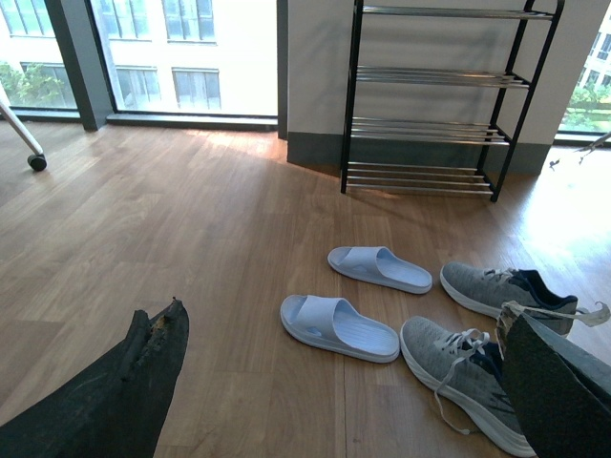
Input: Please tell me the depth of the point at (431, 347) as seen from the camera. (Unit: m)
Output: around 0.637 m
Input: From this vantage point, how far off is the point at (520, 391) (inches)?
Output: around 3.5 in
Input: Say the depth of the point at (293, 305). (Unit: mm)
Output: around 747 mm
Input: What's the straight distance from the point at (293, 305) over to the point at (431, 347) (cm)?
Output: around 26.5 cm
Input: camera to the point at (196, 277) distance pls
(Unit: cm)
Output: around 86.1 cm
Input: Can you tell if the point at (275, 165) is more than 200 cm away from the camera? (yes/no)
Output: no
